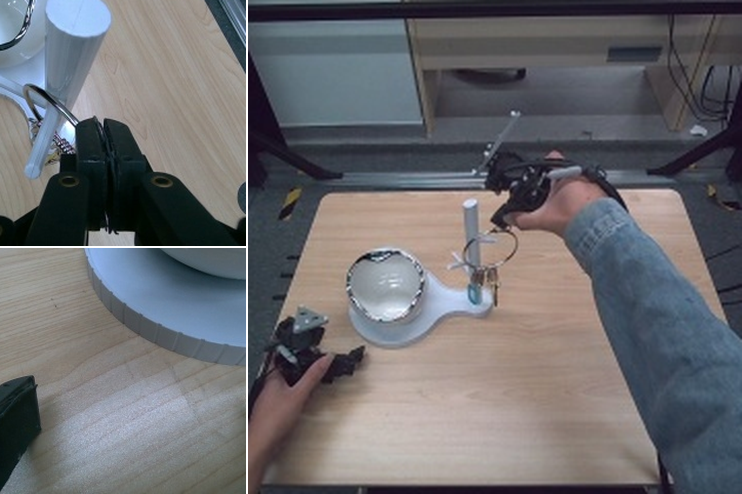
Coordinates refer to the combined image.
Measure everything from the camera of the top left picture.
The scene depth at the spot at (194, 31) is 41 cm.
Straight-line distance, the spot at (194, 31) to the spot at (18, 124): 29 cm.
The camera sees the spot at (186, 153) at a depth of 37 cm.
